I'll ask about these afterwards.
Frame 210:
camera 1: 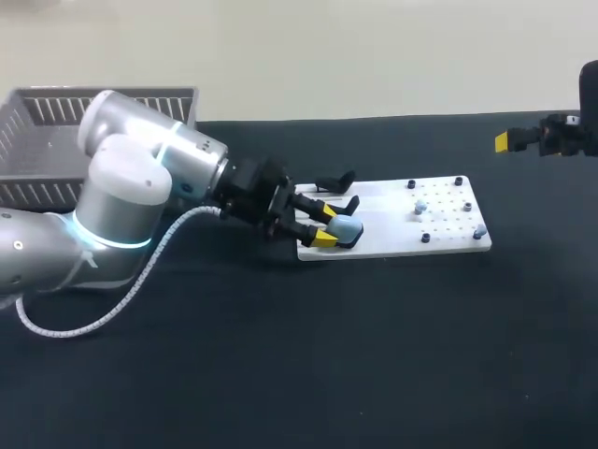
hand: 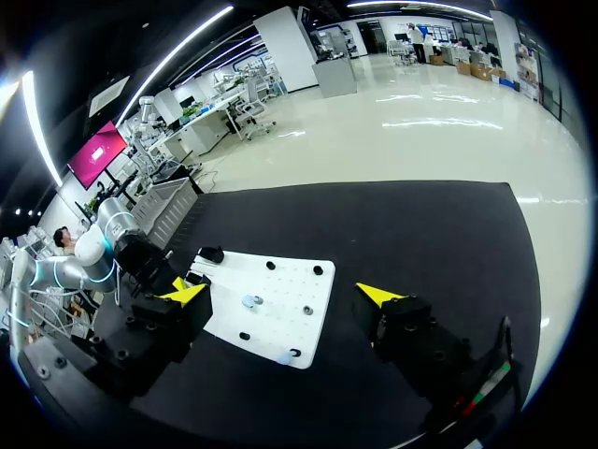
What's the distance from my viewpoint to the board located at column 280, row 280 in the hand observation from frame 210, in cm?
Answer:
29.3 centimetres.
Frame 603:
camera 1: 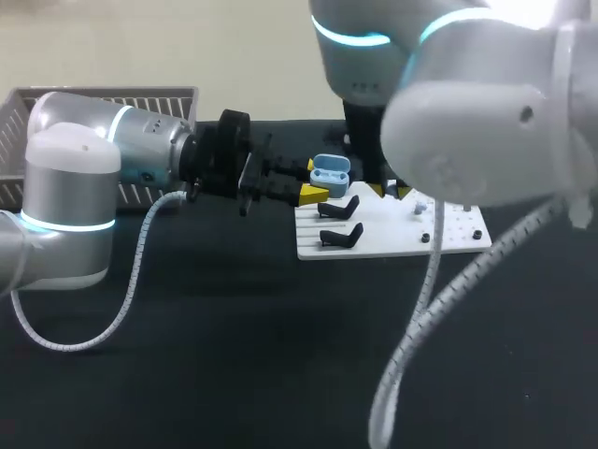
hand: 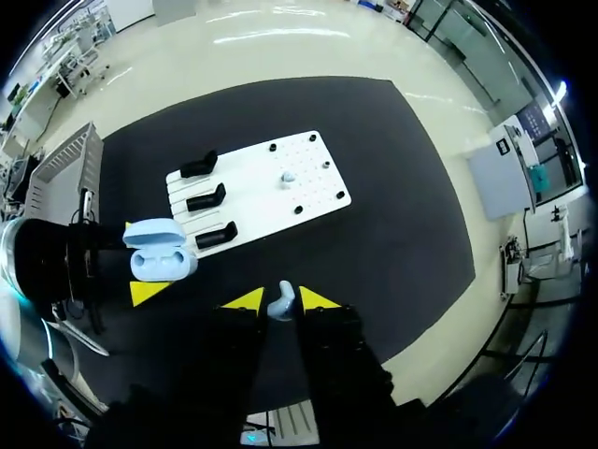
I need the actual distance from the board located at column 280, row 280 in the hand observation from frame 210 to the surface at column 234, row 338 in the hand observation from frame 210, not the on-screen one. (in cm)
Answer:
11.9 centimetres.
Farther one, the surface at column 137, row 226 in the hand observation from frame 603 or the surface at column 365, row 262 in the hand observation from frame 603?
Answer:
The surface at column 365, row 262 in the hand observation from frame 603.
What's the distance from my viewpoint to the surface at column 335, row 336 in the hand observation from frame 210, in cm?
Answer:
21.1 centimetres.
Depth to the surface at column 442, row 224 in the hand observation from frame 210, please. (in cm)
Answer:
24.3 centimetres.
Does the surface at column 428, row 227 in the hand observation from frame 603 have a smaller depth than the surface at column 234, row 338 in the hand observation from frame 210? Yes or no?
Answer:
No.
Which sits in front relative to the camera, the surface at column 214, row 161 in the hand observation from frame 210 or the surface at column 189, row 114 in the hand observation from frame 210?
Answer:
The surface at column 214, row 161 in the hand observation from frame 210.
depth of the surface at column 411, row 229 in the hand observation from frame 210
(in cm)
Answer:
26.4 centimetres.
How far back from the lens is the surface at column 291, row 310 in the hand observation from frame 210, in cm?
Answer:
25.4 centimetres.
